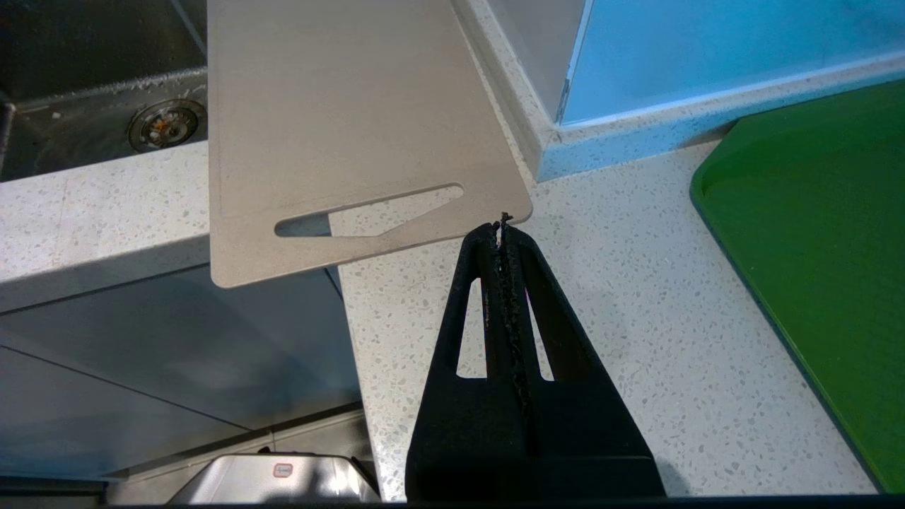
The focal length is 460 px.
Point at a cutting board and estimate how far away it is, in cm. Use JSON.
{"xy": [353, 121], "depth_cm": 40.1}
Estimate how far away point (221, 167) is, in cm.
37.9
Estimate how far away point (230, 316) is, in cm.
49.3
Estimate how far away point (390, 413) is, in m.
0.286
